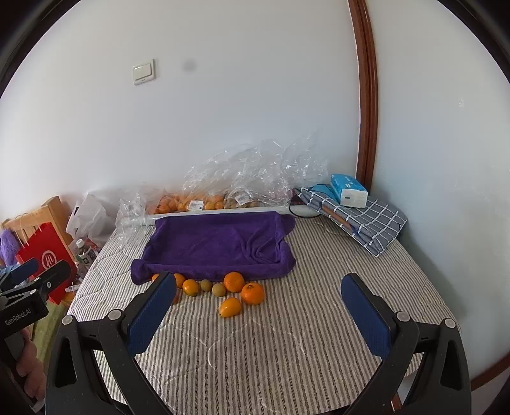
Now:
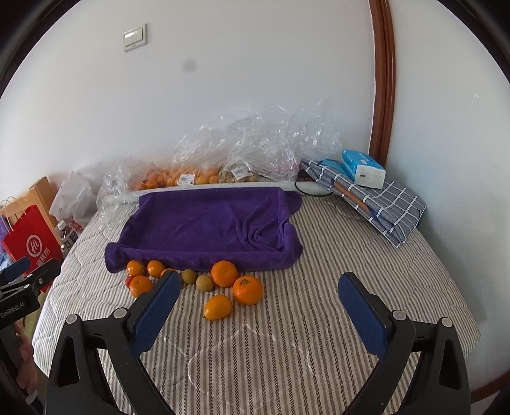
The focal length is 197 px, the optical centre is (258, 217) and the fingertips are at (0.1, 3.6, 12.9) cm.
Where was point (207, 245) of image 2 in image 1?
[219, 260]
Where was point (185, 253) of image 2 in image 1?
[202, 267]
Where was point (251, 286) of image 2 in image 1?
[255, 290]
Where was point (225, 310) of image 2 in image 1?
[235, 309]
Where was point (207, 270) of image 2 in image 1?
[220, 280]
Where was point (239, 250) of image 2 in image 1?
[245, 264]
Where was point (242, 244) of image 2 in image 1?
[247, 259]
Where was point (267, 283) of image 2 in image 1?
[268, 288]
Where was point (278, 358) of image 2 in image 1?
[277, 344]
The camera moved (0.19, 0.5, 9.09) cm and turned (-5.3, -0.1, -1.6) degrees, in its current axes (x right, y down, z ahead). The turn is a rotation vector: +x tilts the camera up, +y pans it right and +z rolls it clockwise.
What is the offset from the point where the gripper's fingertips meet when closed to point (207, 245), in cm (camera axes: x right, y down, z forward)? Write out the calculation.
Same point in image 1: (219, 260)
Lens distortion: too large to triangulate
Depth ~ 35.6 cm
Right of the camera ~ -9.5 cm
Down from the camera ~ 5.2 cm
Offset = (right, down, depth) - fingertips = (-9.5, 5.2, 35.6) - (0.1, 3.6, 12.9) = (-9.6, 1.6, 22.7) cm
Between the fingers? no
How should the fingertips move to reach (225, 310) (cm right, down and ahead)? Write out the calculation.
Same point in image 1: (235, 309)
Lens distortion: small
Without the rotation = (235, 309) rotated by (5.3, 0.1, 1.6) degrees = (234, 287)
Disparity in y = 287 - 310 = -23 px
Pixels from centre = 287 - 217 = 70 px
Depth = (focal length * move down - pixels from centre * move ahead) / disparity = (197 * 0.5 - 70 * 9.09) / (-23) = (98.5 - 636.3) / (-23) = -537.8 / (-23) = 23.4 cm
Right of the camera ~ -4.4 cm
Down from the camera ~ 12.2 cm
Offset = (right, down, depth) - fingertips = (-4.4, 12.2, 23.4) - (0.1, 3.6, 12.9) = (-4.5, 8.6, 10.5) cm
Between the fingers? no
